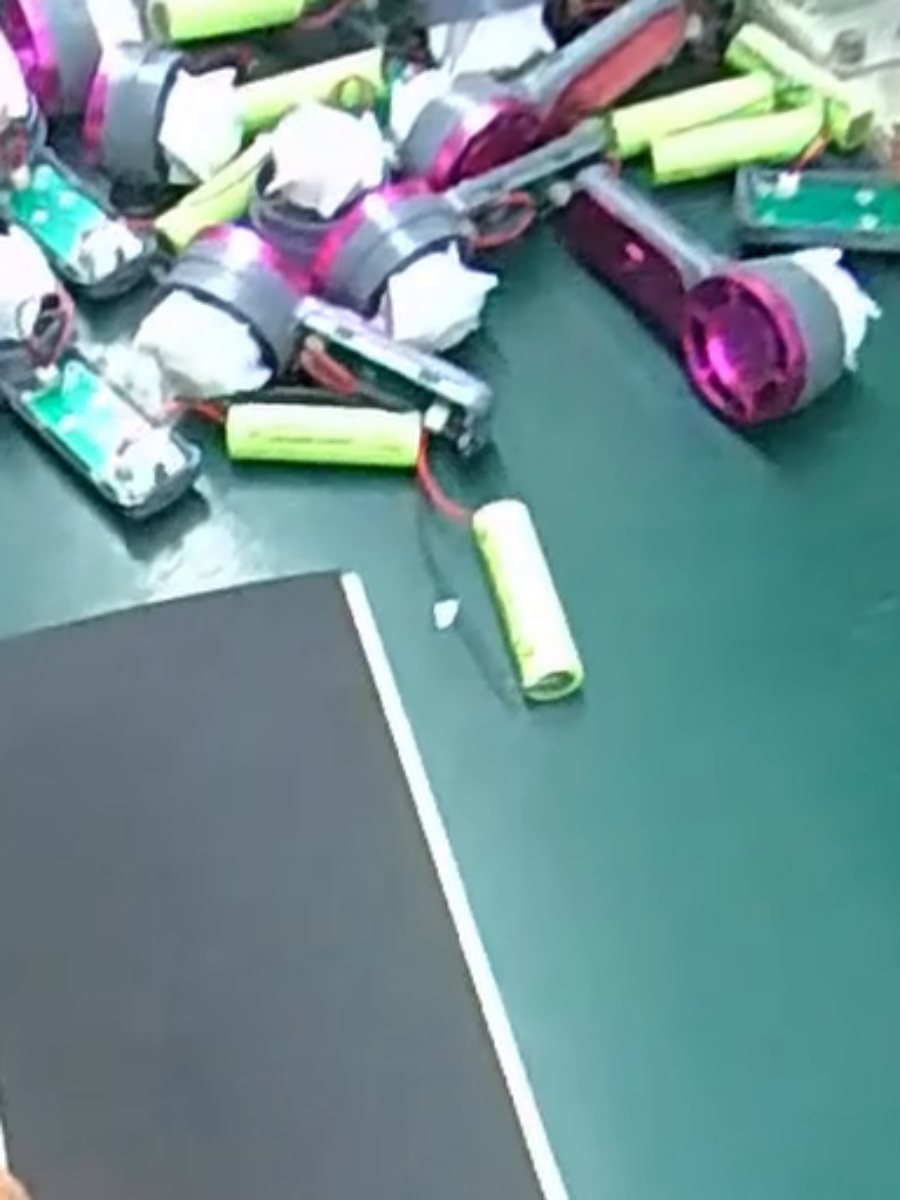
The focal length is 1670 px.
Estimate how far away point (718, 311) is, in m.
0.428
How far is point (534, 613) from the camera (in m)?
0.395
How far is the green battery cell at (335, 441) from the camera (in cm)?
43.4
